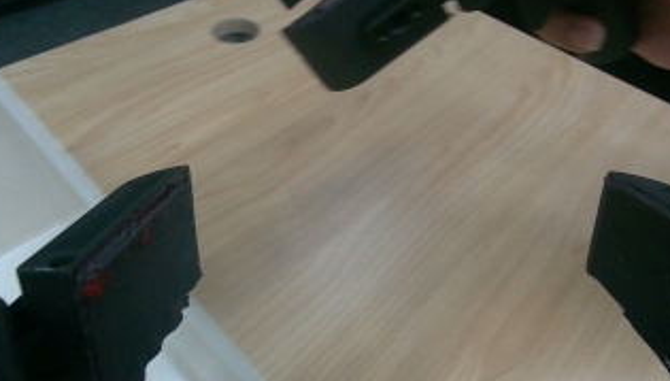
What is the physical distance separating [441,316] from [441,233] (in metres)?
0.065

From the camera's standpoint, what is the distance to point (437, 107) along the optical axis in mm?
428

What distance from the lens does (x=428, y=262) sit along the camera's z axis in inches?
12.57

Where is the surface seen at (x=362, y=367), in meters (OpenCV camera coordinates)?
(0.016, 0.103, 0.271)

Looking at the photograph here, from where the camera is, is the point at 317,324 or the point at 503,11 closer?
the point at 317,324

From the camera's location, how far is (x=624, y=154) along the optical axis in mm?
401

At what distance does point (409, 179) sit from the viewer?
36.7 centimetres

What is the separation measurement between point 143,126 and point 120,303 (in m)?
0.353

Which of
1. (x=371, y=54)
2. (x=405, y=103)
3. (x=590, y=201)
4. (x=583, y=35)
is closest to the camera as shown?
(x=371, y=54)

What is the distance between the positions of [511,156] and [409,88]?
4.64 inches

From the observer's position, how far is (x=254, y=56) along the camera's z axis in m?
0.462

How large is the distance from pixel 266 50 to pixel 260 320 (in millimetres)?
292

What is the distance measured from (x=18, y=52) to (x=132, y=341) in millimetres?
1680

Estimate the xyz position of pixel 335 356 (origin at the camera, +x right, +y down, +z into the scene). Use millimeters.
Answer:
(0, 97, 274)

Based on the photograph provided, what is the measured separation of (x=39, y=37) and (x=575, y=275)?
5.507ft

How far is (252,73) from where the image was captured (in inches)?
17.53

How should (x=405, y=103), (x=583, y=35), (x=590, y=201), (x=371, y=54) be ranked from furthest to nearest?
(x=405, y=103) > (x=590, y=201) > (x=583, y=35) > (x=371, y=54)

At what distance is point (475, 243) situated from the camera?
332mm

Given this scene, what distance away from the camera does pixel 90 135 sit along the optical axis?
1.244 ft

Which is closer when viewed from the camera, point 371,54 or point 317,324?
point 371,54

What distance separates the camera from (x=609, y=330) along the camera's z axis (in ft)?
0.964

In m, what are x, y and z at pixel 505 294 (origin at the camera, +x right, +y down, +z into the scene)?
(0.114, 0.070, 0.306)

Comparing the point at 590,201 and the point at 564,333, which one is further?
the point at 590,201
